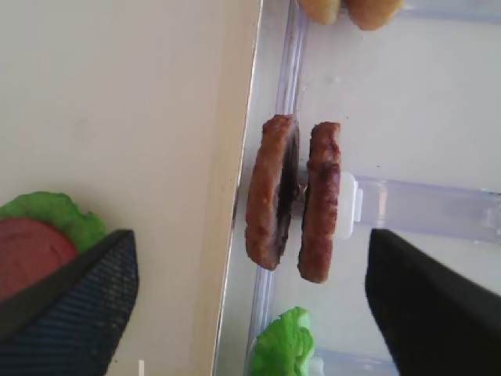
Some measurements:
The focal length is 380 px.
end effector lateral offset to the tomato slice ... Left: 14.9cm.
the lettuce at pixel x=284, y=350 left-right relation to gripper ... Right.
the lettuce at pixel x=284, y=350 vertical misalignment, end effector frame ... Down: 13.6cm.
remaining gripper advance to the lettuce at pixel x=284, y=350 ... 9.2cm.
